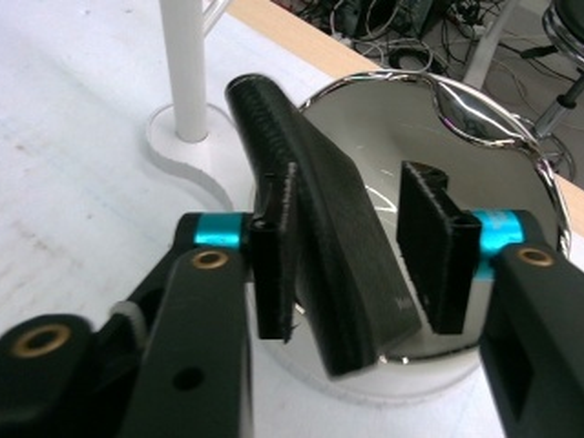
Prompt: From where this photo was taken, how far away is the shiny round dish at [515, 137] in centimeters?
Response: 15.7 centimetres

